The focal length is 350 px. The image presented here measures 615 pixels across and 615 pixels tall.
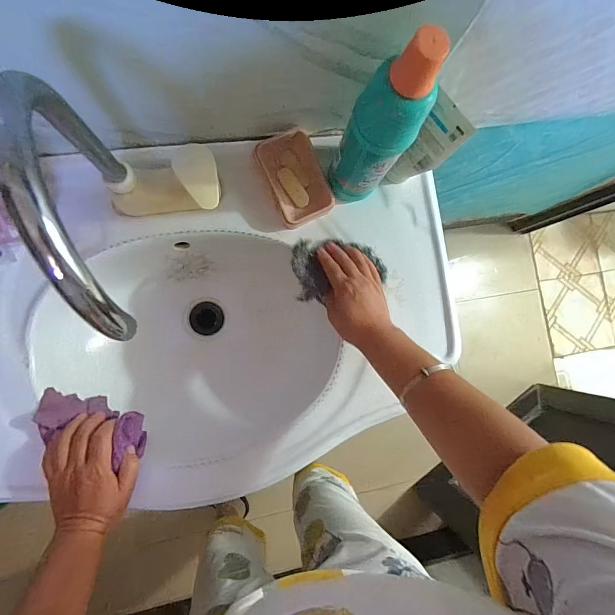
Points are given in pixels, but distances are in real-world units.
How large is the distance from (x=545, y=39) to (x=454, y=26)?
0.12 metres

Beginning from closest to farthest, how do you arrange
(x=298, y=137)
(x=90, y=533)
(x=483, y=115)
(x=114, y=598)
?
1. (x=90, y=533)
2. (x=298, y=137)
3. (x=483, y=115)
4. (x=114, y=598)

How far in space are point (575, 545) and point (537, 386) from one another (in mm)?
1227

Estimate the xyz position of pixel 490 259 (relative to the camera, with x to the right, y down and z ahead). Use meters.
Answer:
(0.714, -0.188, 1.360)

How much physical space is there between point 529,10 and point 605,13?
10.3 cm

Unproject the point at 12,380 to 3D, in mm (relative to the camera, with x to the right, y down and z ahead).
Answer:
(-379, 94, 448)

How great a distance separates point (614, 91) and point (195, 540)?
1.46 m

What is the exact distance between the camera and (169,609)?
1045 mm

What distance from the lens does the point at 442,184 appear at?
0.80 metres

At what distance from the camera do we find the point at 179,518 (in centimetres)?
110.0

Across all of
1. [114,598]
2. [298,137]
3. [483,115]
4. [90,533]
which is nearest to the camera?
[90,533]

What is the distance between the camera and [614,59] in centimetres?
44.4

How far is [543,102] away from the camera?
1.734 ft

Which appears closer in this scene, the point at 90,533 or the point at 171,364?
the point at 90,533

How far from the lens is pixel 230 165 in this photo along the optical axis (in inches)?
19.18

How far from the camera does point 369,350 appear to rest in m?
0.43

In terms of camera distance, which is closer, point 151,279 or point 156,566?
point 151,279

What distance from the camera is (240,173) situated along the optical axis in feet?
1.62

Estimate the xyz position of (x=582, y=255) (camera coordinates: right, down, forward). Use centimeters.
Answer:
(107.7, -20.6, 137.0)

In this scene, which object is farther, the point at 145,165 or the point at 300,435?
the point at 300,435

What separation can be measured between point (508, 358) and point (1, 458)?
4.721 ft

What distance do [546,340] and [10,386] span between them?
1550mm

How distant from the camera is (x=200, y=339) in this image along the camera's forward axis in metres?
0.61
